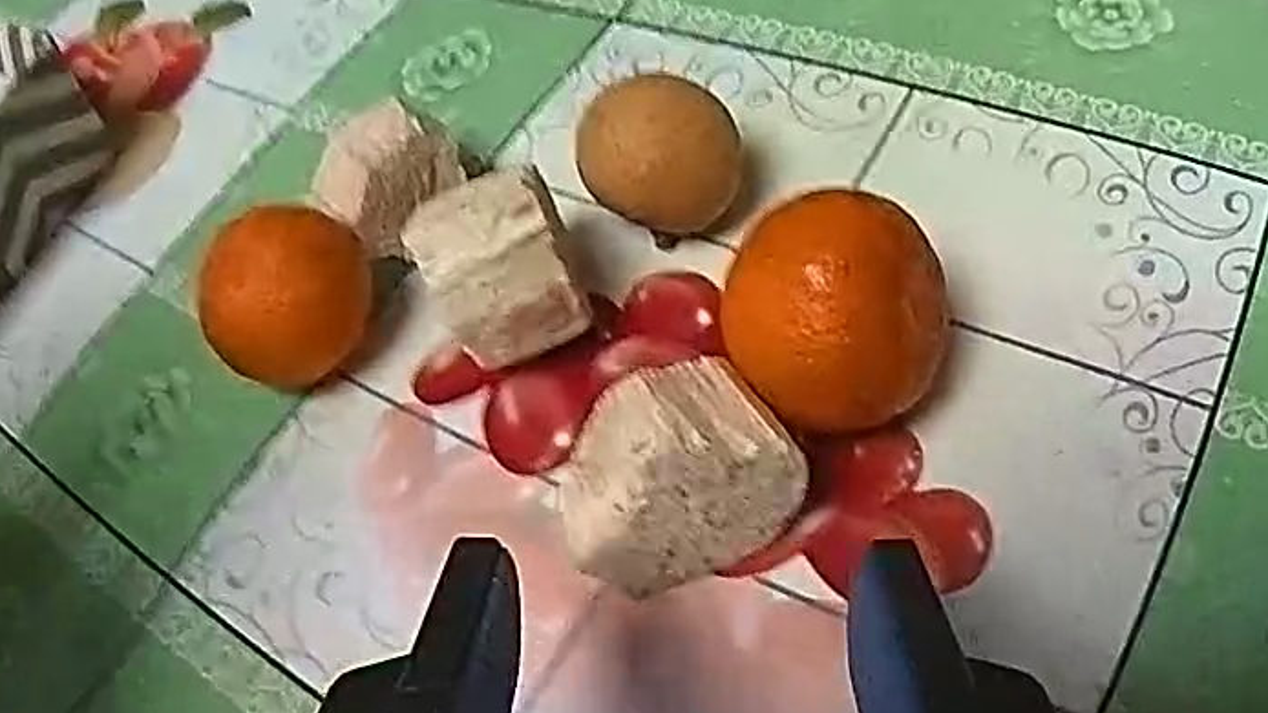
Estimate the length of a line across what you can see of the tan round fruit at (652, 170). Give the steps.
Real size: about 2.5 cm
Endpoints: (623, 220), (702, 87)
Apparent size = sqrt((702 - 623)^2 + (220 - 87)^2) = 155 px
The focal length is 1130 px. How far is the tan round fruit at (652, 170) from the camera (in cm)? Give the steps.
Depth = focal length * real size / apparent size = 1130 * 2.5 / 155 = 18.2 cm
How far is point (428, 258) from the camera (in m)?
0.164
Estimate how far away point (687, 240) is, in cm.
18.8
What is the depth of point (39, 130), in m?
0.223
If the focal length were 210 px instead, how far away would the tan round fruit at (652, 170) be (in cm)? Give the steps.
Depth = focal length * real size / apparent size = 210 * 2.5 / 155 = 3.4 cm
